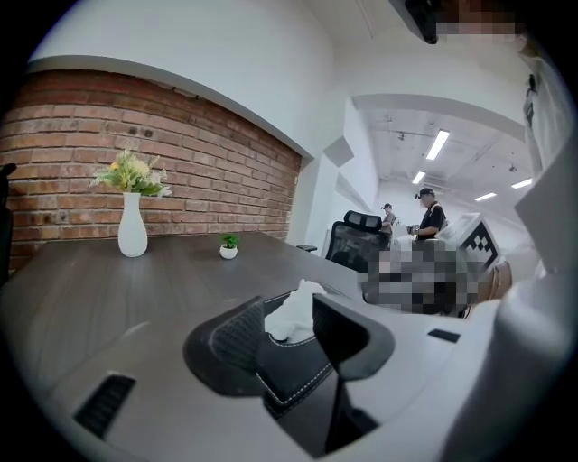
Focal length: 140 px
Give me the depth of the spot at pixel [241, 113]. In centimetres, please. 54.7 cm
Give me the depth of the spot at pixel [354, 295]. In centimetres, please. 39.6 cm
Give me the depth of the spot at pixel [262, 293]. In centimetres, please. 33.5 cm
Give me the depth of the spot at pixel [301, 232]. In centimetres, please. 117.1 cm
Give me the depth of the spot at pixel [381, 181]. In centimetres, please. 489.4 cm
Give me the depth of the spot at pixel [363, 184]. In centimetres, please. 265.9 cm
